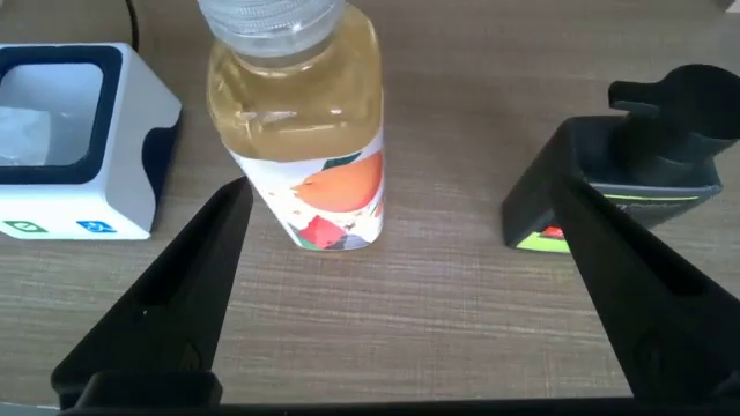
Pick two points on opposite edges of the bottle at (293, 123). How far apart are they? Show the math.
Actual size ≈ 5.7 cm
Opposite edges: (217, 128), (382, 118)
Size in the image = √((382 - 217)² + (128 - 118)²) = 165 px
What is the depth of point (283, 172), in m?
0.140
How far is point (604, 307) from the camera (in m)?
0.091
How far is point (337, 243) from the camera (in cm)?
22.6
